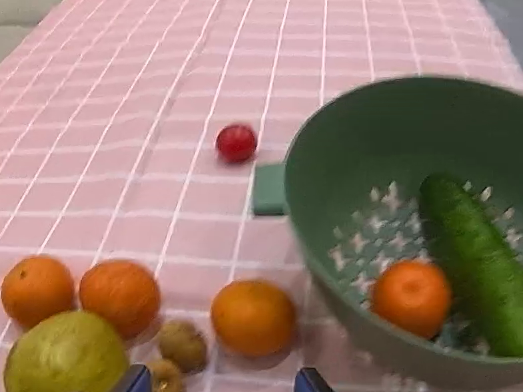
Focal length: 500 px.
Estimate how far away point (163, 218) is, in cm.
34.4
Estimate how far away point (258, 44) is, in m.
0.49
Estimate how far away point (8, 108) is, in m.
0.49
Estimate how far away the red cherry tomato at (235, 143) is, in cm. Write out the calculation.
Real size ≈ 3.0 cm
Edge pixels: (216, 143), (257, 143)
Size in pixels = 257 - 216 = 41 px
Depth = focal length × real size / size in pixels = 500 × 3.0 / 41 = 36.6 cm
